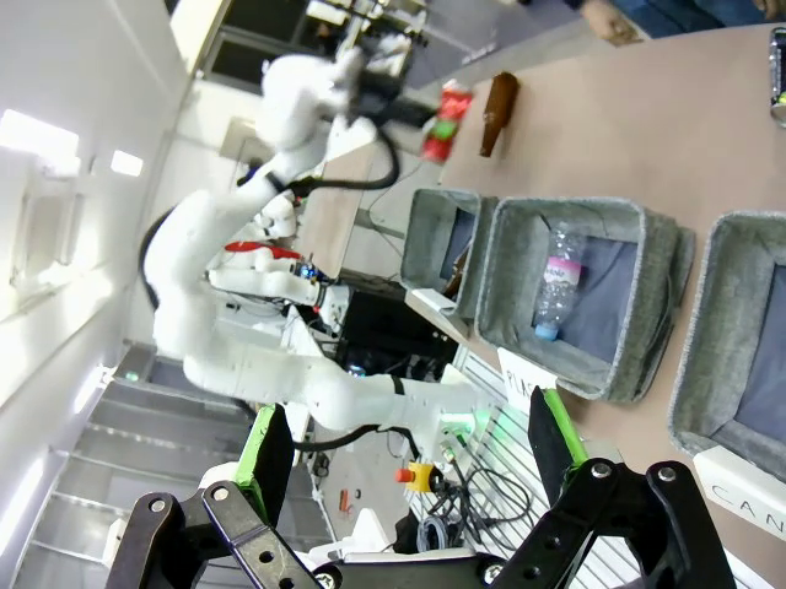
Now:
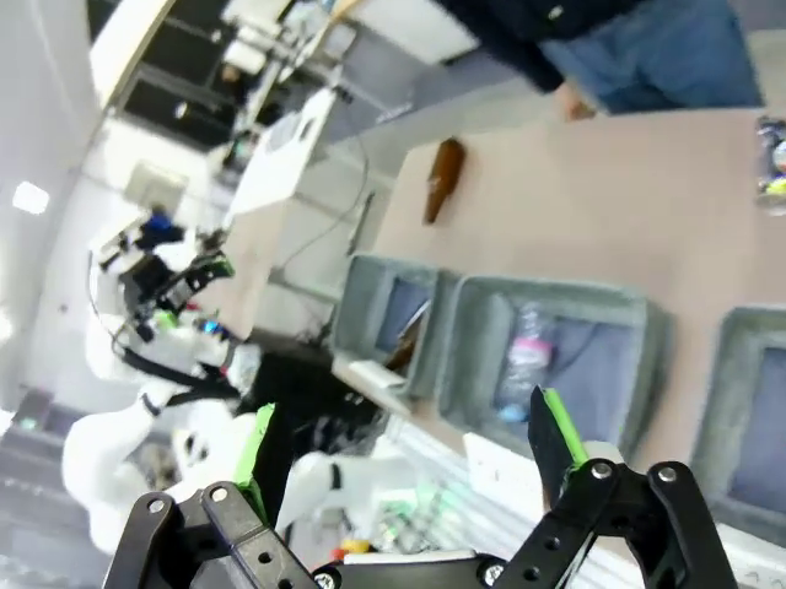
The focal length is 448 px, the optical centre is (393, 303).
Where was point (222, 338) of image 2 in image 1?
[315, 280]
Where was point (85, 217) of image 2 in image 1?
[182, 176]
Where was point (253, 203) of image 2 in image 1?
[341, 150]
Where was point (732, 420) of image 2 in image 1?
[741, 341]
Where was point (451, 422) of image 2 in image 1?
[487, 339]
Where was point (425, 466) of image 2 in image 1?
[485, 390]
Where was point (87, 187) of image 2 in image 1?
[183, 147]
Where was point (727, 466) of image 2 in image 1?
[735, 388]
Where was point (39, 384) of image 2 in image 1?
[142, 339]
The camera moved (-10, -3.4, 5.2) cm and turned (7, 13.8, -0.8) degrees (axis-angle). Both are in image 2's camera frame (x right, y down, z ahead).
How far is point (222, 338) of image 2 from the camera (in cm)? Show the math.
Match in image 1: (315, 280)
Lens distortion: too large to triangulate
Depth by eye ≈ 190.5 cm
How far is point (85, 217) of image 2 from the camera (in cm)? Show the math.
Match in image 1: (182, 176)
Lens distortion: too large to triangulate
Depth by eye ≈ 455.8 cm
